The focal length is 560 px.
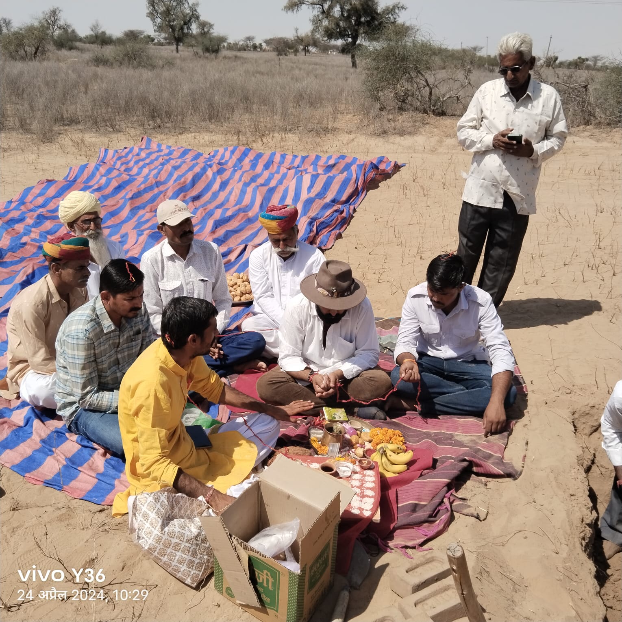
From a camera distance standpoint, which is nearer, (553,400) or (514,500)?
(514,500)

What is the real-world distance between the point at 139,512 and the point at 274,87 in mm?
16109

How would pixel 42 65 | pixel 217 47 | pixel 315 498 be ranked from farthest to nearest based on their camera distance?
pixel 217 47, pixel 42 65, pixel 315 498

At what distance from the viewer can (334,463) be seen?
3.39 meters

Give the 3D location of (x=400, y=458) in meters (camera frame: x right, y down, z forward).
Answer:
(0.56, 0.93, 3.54)

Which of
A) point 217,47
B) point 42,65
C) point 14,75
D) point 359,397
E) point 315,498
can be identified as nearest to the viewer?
point 315,498

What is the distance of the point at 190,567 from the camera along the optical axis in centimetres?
285

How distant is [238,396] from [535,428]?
214 centimetres

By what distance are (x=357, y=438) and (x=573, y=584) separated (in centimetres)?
150

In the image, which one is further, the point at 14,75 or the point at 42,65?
the point at 42,65

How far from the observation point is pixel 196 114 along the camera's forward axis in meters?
14.6

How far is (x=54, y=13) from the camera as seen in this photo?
42.1 m

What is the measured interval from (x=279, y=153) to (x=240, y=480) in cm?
823

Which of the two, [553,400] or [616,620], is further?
[553,400]

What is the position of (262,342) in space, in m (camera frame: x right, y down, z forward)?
(-0.41, 0.27, 4.81)

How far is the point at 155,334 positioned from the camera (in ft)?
14.9

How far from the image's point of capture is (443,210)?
8.24 meters

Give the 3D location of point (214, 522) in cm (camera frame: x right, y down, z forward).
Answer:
(-43, 93, 248)

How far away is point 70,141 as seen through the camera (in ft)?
41.0

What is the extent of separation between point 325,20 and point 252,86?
46.2 ft

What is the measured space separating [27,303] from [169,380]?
160 centimetres

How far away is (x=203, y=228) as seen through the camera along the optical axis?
7324 mm

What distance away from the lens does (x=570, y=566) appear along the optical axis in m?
2.98
